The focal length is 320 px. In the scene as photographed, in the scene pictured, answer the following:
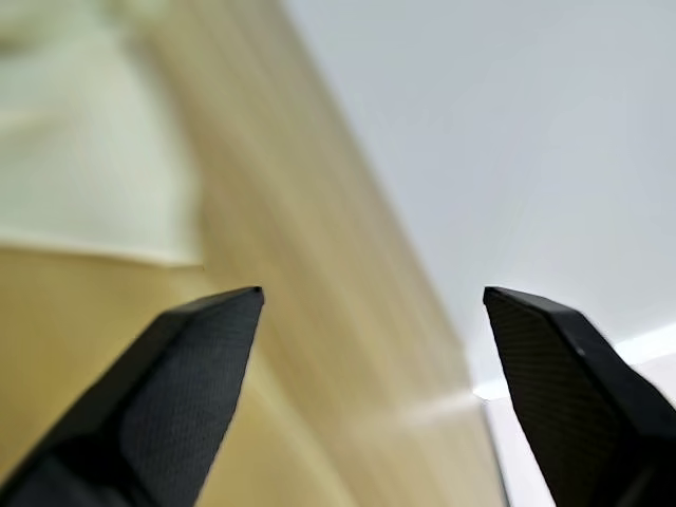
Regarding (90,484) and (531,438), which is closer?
(90,484)

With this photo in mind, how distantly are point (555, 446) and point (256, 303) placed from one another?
0.267 feet

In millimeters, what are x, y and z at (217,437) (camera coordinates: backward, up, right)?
(-76, -39, -30)

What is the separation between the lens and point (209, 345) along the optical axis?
7.1 centimetres

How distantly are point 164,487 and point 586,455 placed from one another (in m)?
0.076

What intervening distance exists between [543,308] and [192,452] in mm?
80

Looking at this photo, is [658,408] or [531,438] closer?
[658,408]

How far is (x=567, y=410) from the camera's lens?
6.2 centimetres

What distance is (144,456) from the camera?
0.172 feet

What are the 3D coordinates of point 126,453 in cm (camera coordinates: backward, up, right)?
(-4.8, -2.8, -3.3)

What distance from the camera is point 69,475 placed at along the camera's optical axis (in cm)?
4.3

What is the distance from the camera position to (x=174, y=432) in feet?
0.197

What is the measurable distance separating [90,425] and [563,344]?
0.265 feet

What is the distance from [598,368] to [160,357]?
0.078 metres

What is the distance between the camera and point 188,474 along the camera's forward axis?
65mm

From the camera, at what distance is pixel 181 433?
0.062 metres

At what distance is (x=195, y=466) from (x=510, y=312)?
0.267 feet

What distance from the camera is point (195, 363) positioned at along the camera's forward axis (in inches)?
2.58

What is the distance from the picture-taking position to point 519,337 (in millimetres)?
80

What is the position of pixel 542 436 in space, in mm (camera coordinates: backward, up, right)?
(-70, -36, 43)
